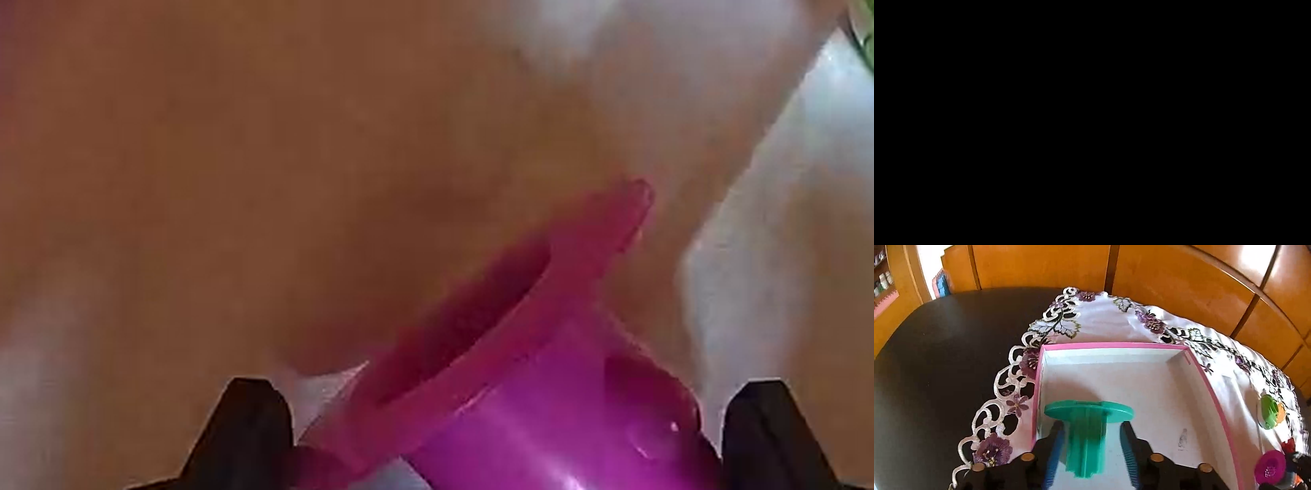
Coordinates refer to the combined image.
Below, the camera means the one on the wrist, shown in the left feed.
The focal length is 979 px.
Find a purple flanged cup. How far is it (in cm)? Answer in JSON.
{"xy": [573, 477], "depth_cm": 10.4}
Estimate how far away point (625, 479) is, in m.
0.106
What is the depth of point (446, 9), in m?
0.166
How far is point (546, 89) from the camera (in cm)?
15.9
